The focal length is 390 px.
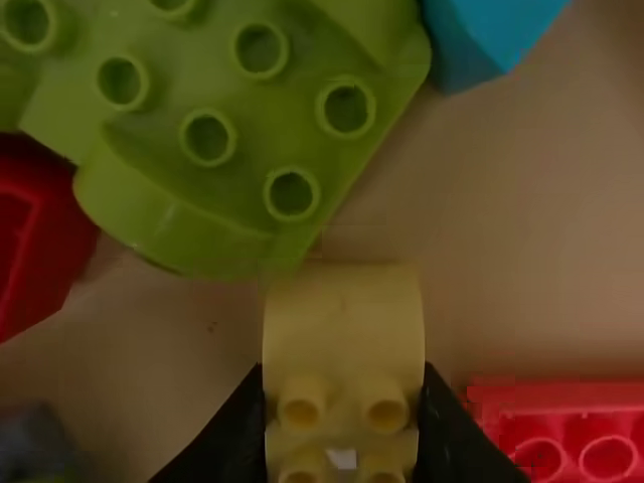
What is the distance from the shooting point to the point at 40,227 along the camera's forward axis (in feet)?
0.229

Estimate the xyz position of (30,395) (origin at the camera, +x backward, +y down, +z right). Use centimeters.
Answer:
(-10.5, 4.0, -8.1)

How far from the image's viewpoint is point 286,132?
0.062 metres

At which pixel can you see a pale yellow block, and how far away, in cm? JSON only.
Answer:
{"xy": [343, 327], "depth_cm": 7.5}

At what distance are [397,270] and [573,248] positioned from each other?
0.042 meters

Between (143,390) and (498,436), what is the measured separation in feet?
0.293

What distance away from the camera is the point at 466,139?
0.085 m

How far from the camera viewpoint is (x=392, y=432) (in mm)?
72

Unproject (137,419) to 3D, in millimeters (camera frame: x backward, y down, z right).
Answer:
(-105, 47, -52)

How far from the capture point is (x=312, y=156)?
0.063 meters

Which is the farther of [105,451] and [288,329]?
[105,451]

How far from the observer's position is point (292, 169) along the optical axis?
2.42 inches

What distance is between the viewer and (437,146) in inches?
3.36

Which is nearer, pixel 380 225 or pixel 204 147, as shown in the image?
pixel 204 147

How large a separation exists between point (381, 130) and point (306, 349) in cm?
4.2

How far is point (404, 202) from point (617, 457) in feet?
0.246

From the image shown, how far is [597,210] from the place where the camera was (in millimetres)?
87

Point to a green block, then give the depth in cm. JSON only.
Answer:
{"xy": [215, 130], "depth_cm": 6.1}

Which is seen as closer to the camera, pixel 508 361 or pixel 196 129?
pixel 196 129
